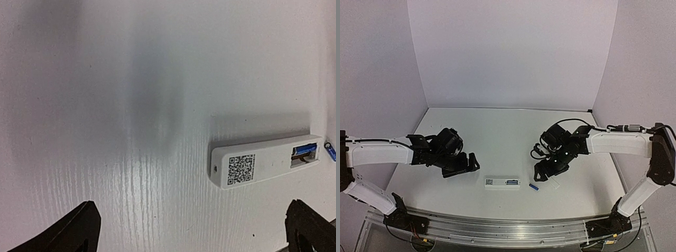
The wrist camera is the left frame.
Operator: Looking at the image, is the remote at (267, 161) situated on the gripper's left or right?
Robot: Right.
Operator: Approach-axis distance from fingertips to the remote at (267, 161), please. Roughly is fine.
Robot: ~0.10 m.
